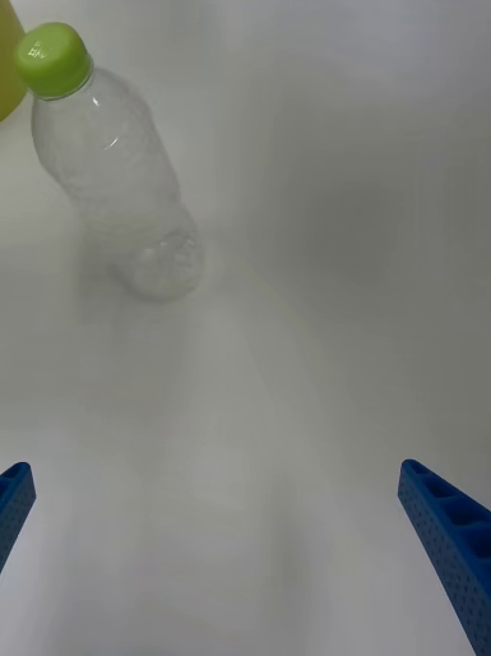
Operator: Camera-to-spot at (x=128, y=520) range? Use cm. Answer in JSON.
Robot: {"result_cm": 33.8}
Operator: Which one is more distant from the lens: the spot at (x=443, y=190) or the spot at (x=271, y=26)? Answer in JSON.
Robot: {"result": "spot at (x=271, y=26)"}
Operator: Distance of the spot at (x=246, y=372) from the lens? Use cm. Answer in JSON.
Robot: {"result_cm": 36.4}
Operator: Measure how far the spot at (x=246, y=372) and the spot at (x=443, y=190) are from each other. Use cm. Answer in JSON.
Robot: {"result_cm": 20.9}
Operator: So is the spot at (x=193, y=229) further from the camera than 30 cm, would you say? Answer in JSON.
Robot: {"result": true}
